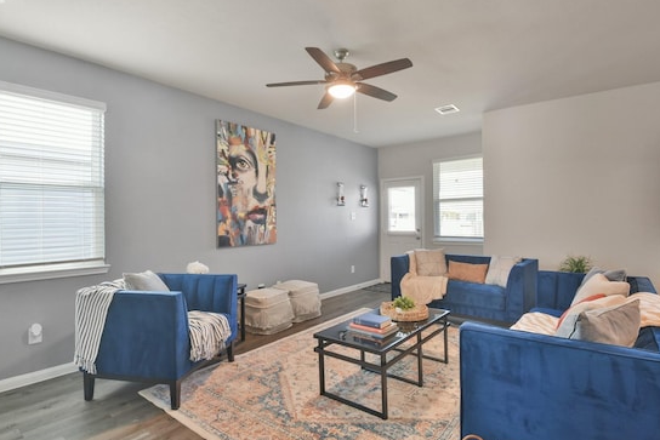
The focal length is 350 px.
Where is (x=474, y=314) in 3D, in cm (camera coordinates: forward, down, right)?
(394, 107, 164)

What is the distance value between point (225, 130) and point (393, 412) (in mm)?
3477

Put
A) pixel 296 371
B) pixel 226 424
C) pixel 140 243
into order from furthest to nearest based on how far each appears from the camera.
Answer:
pixel 140 243 → pixel 296 371 → pixel 226 424

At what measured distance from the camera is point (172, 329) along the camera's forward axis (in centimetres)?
232

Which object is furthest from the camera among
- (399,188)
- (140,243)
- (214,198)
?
(399,188)

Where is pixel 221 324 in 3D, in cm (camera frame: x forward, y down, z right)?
(283, 84, -87)

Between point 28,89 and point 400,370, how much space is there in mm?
3737

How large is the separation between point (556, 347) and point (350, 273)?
4.80 metres

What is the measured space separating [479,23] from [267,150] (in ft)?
9.62

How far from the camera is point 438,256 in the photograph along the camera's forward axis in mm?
4507

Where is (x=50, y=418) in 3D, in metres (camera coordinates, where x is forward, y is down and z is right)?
(2.29, 1.28, -1.80)

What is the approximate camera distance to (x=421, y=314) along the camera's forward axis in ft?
8.80

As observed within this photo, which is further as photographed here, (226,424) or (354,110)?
(354,110)

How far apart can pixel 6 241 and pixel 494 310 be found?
4.49 m

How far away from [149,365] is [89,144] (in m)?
2.08

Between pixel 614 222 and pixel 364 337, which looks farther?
pixel 614 222

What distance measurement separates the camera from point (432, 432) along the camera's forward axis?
2.03 m

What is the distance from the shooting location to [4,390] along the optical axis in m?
2.68

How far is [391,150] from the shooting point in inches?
268

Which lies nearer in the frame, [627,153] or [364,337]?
[364,337]

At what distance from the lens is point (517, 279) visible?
12.0 feet

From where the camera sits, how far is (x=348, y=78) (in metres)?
2.75

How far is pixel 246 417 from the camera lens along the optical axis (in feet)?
7.34
